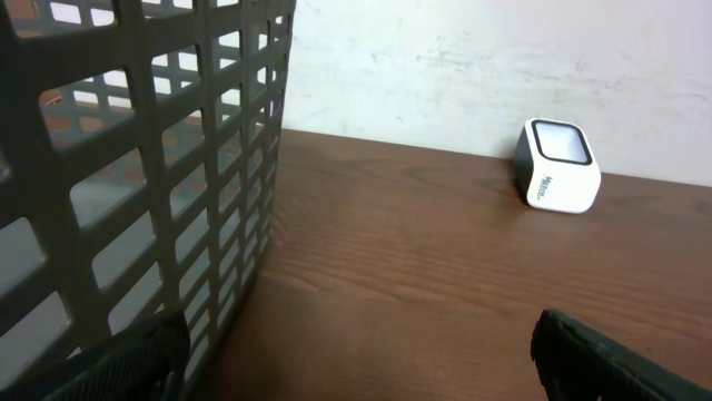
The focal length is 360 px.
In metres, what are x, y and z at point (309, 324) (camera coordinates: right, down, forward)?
(-0.038, 0.097, 0.284)

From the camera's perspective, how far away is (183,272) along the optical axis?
0.153 meters

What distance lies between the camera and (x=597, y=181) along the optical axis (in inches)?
17.66

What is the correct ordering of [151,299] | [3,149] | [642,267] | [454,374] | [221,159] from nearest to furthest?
[3,149]
[151,299]
[221,159]
[454,374]
[642,267]

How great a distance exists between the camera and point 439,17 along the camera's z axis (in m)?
0.501

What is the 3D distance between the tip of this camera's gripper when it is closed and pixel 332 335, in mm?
197

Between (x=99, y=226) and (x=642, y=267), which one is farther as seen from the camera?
(x=642, y=267)

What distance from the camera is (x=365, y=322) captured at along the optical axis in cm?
29.3

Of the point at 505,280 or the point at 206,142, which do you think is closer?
the point at 206,142

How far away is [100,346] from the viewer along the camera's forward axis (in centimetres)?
7.3

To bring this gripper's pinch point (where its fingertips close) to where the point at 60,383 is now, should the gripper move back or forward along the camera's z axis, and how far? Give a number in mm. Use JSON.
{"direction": "back", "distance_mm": 35}

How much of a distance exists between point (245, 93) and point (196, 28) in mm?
54

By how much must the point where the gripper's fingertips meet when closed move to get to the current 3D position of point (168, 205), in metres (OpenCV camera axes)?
(-0.067, -0.032, 0.034)

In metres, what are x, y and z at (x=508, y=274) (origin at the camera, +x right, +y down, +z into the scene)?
(0.153, 0.074, 0.365)

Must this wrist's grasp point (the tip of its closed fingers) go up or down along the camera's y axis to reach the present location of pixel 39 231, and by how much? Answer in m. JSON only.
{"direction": "up", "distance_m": 0.027}

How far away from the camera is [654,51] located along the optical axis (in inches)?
19.78

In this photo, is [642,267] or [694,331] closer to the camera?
[694,331]

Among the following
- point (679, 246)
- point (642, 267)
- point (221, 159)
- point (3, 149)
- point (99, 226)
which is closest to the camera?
point (3, 149)

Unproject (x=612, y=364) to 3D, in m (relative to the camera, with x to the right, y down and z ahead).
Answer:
(0.048, 0.031, 0.067)

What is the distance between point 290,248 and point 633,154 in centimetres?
57.3

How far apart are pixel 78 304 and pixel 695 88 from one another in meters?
0.736

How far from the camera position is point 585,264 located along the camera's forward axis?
15.45 inches

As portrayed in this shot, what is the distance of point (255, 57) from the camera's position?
0.178m

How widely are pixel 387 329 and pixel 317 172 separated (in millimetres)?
254

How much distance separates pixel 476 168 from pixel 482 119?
0.081 meters

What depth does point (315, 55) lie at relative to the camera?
53.9 cm

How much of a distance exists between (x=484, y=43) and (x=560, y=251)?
30.5 centimetres
